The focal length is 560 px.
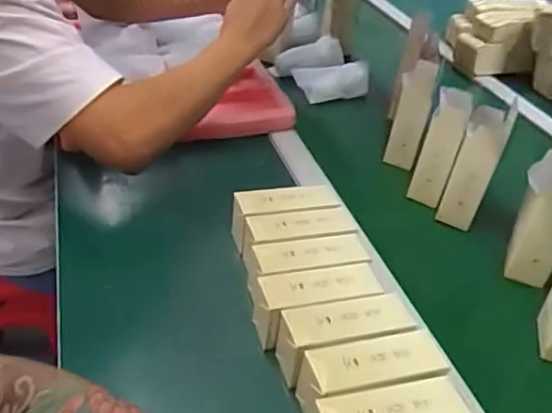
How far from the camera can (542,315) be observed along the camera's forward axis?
1.798 ft

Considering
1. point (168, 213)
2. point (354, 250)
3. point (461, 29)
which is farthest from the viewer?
point (461, 29)

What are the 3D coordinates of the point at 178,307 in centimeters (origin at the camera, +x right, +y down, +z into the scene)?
(-12.4, 12.8, 70.6)

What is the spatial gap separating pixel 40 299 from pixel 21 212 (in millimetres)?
171

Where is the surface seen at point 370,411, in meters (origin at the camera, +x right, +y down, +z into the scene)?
(0.068, 0.148, 0.404)

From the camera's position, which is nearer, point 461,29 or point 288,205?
point 288,205

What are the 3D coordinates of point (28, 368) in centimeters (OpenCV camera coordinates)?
(-17.1, 11.2, 38.4)

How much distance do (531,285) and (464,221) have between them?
10.8cm

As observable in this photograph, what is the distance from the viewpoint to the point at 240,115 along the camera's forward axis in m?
0.794

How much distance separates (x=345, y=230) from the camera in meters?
0.566

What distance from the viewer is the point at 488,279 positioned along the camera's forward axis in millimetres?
651

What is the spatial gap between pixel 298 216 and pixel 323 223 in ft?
0.088

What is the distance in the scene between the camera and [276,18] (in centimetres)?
73.7

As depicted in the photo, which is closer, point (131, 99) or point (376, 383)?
point (376, 383)

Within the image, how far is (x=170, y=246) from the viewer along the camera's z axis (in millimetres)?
718

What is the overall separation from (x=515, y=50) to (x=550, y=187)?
1.789ft

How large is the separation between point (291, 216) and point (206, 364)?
0.230 m

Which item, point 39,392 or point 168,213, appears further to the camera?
point 168,213

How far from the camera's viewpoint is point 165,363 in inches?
27.53

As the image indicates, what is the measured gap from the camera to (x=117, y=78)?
1.967 ft

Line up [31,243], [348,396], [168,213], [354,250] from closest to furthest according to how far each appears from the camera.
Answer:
[348,396] → [354,250] → [168,213] → [31,243]

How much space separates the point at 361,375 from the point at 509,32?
0.829 metres

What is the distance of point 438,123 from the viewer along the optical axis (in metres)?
0.673
